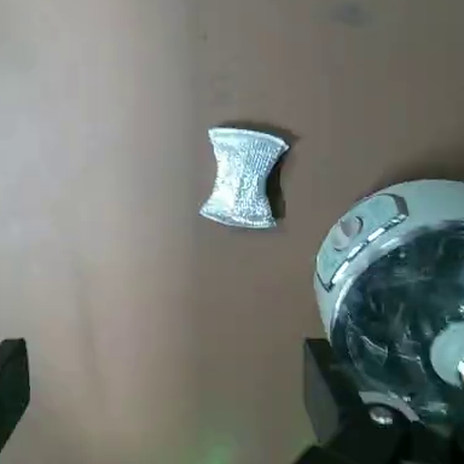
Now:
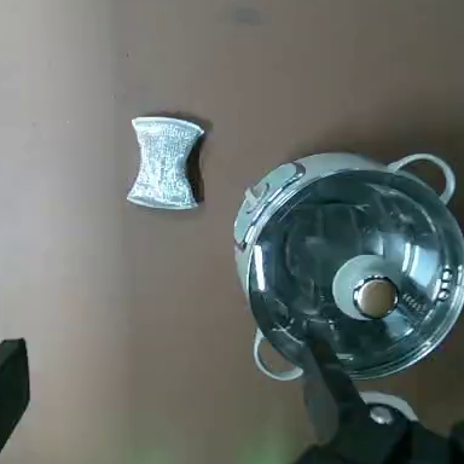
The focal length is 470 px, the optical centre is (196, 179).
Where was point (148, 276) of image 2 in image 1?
[218, 290]
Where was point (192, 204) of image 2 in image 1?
[271, 224]
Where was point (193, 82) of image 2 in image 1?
[280, 90]
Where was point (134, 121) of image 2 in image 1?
[211, 132]
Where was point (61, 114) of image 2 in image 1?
[131, 120]
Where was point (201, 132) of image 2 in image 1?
[285, 147]
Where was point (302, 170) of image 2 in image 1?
[405, 211]
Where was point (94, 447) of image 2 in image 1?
[159, 441]
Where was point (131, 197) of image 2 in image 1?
[204, 212]
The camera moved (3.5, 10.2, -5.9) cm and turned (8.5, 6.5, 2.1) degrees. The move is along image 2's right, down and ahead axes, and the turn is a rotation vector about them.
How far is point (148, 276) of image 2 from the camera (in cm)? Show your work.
In image 1: (218, 290)
Lens distortion: small
With the camera's turn undone = (218, 290) rotated by (-8.5, -6.5, -2.1) degrees = (170, 367)
Parallax in y = 367 − 276 = 91 px
Pixels from centre = 367 − 179 = 188 px
Depth = (focal length × move down − pixels from centre × move ahead) / parallax = (470 × 10.2 − 188 × (-5.9)) / 91 = (4794 − (-1109.2)) / 91 = 5903.2 / 91 = 64.9 cm
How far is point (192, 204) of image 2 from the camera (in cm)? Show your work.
In image 1: (271, 224)
Lens distortion: small
With the camera's turn undone = (271, 224) rotated by (-8.5, -6.5, -2.1) degrees = (221, 293)
Parallax in y = 293 − 204 = 89 px
Pixels from centre = 293 − 179 = 114 px
Depth = (focal length × move down − pixels from centre × move ahead) / parallax = (470 × 10.2 − 114 × (-5.9)) / 89 = (4794 − (-672.6)) / 89 = 5466.6 / 89 = 61.4 cm
